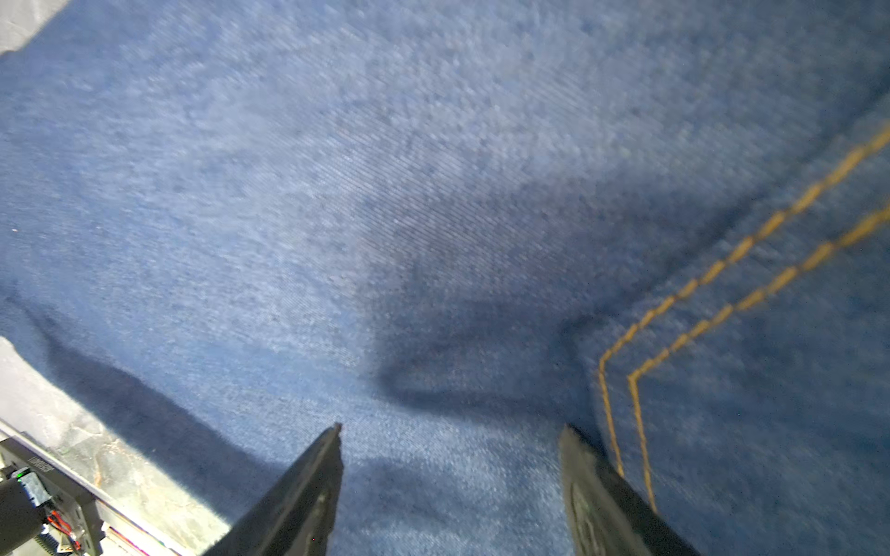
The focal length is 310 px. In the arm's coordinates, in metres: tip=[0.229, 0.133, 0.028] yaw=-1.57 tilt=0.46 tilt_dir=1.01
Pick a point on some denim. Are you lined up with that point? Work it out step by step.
Denim: at (357, 213)
Going straight down, the gripper lands at: (455, 425)
Error right in the image ≈ -0.023 m
Error up in the image ≈ 0.065 m
Image right, in the arm's axes = (cos(yaw), sin(yaw)) = (cos(-1.57), sin(-1.57)) = (0.001, -1.000)
Image up, in the arm's axes = (-sin(yaw), cos(yaw)) = (1.000, 0.001)
Move = error right × image right + error up × image up = -0.023 × (0.001, -1.000) + 0.065 × (1.000, 0.001) = (0.065, 0.023) m
Goal = tip + move = (0.229, 0.133) + (0.065, 0.023) = (0.294, 0.156) m
Length of the move = √(0.065² + 0.023²) = 0.069 m
Lined up (within 0.02 m)? 0.069 ≥ 0.02, so no
